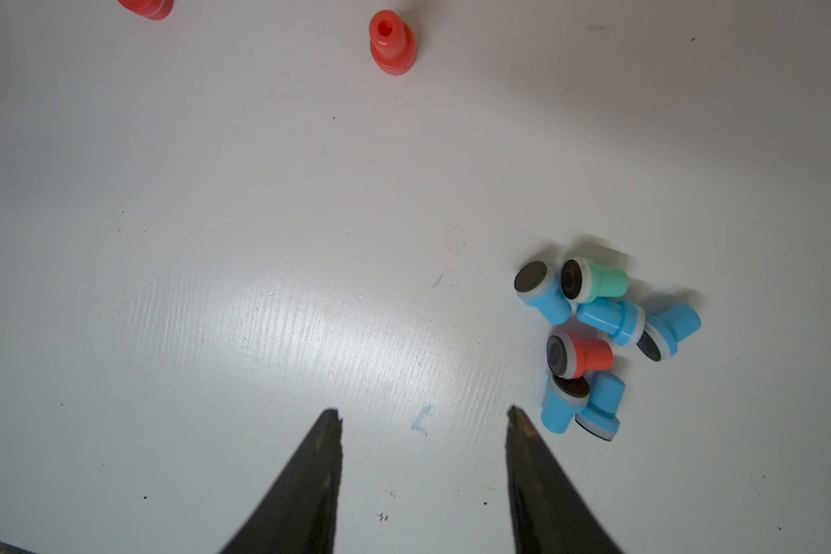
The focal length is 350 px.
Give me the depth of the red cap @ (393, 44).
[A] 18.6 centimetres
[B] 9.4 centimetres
A
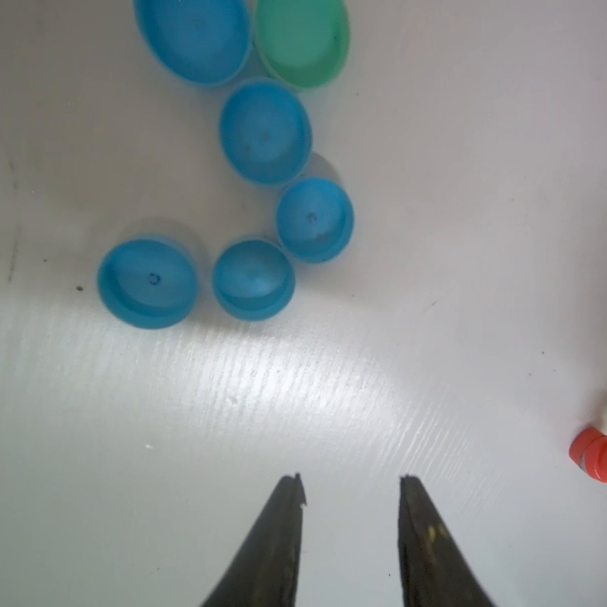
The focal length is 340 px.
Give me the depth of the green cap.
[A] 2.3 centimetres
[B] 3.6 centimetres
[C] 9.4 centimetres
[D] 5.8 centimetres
C
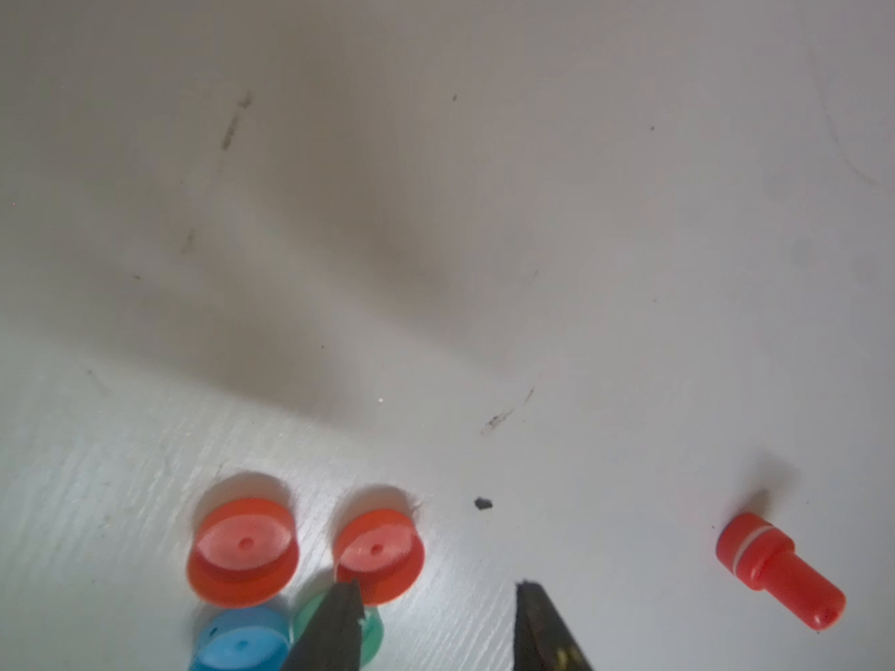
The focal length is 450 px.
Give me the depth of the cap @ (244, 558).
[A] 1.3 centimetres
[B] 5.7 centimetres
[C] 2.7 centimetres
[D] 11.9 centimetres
D
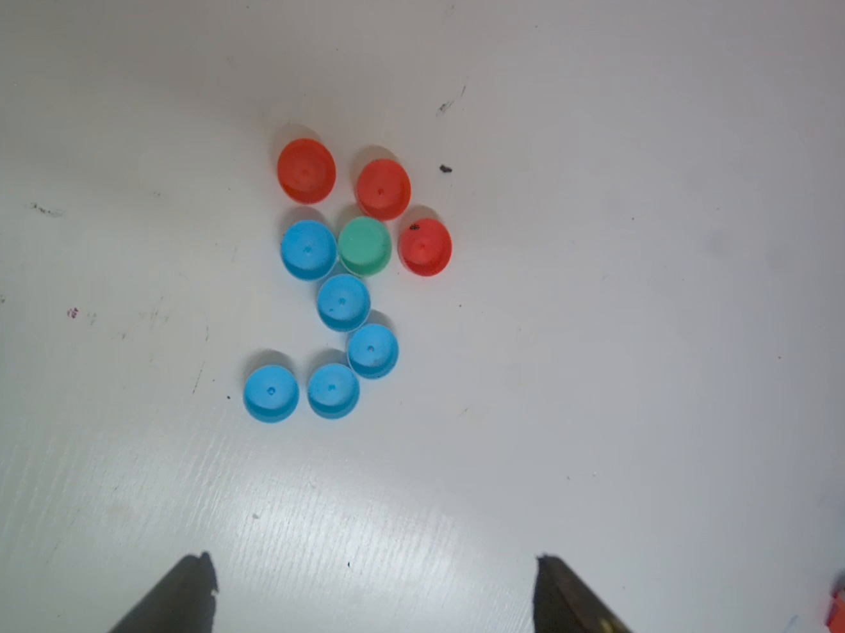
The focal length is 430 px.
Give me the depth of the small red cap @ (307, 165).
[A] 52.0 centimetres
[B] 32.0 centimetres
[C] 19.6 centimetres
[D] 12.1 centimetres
C
